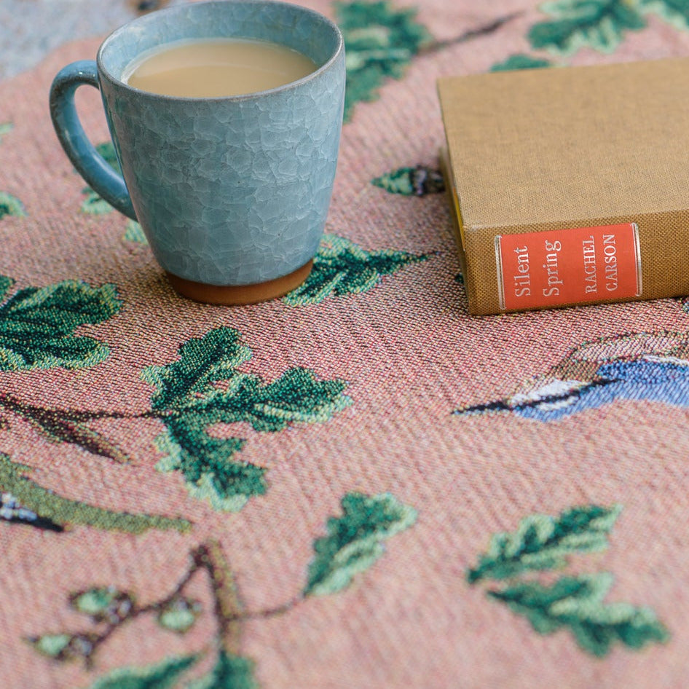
Determine whether the blue-grey glazed mug at (218, 150) is narrower than 4 cm. (Y/N) Answer: N
How long is the mug handle at (80, 139) at its longest point? Reply in plain English. Answer: Roughly 6.1 cm at its longest.
How long would the tea with milk in mug at (219, 67) be if I held it up to a ruler? Reply in plain English. Answer: Looks like 7.0 cm.
Measure the straight-line distance from the blue-grey glazed mug at (218, 150) to the mug handle at (80, 139). Reply in plain English. Answer: approx 7.5 cm
